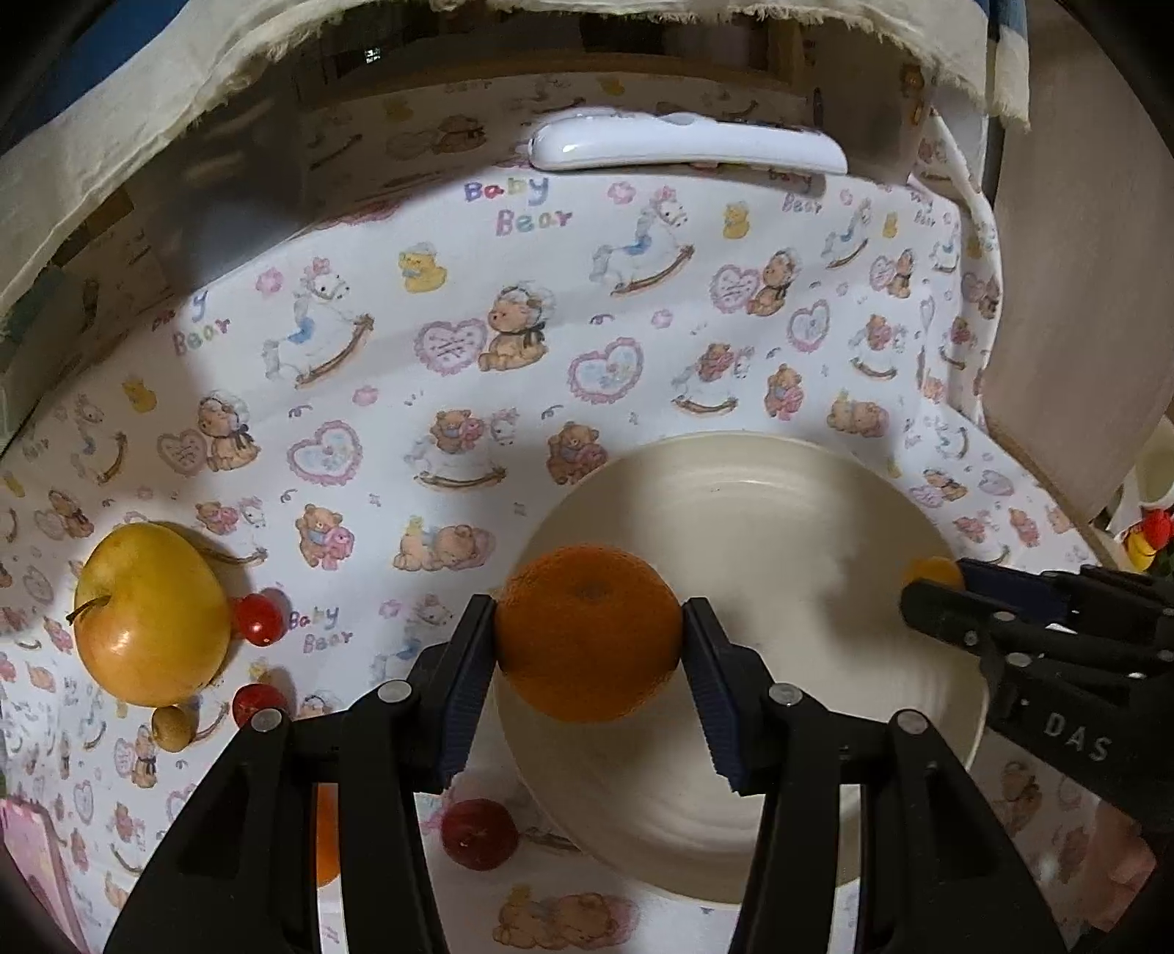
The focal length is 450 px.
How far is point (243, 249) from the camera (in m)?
0.114
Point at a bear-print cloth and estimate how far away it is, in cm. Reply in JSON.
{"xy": [373, 409], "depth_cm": 17.0}
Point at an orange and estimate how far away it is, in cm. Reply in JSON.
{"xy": [588, 624], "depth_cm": 10.2}
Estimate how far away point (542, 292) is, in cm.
16.3
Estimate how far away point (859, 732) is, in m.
0.066
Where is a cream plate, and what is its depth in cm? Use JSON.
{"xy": [792, 538], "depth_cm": 18.7}
